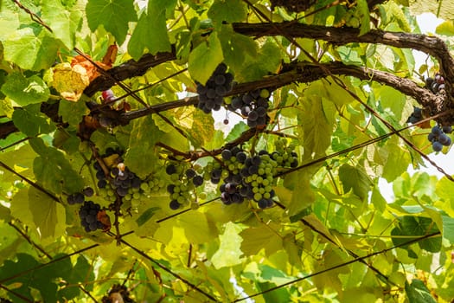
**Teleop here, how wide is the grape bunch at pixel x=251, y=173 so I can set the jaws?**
Roughly 0.13 m

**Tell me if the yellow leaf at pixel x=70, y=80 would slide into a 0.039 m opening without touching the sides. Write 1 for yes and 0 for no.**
0

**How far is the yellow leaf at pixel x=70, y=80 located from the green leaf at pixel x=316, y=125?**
Roughly 0.47 m

